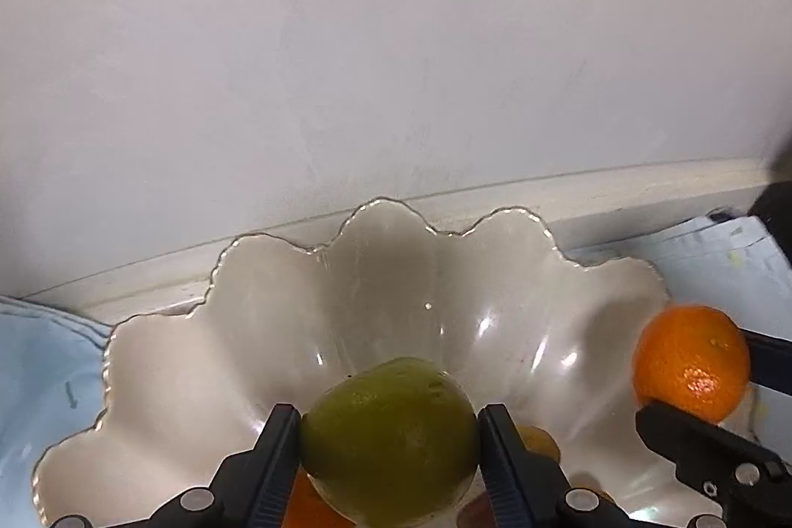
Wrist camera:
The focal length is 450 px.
- Which direction should a lid resting on the green fruit near (387, 444) be shifted in the image to cover the orange near (690, 361) instead, right or left? Answer in JSON.
- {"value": "right"}
- If the green fruit near (387, 444) and the orange near (690, 361) traded places in a tray, with the orange near (690, 361) moving to where the green fruit near (387, 444) is, which way in the image would the orange near (690, 361) move, left or right? Answer in JSON.
- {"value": "left"}
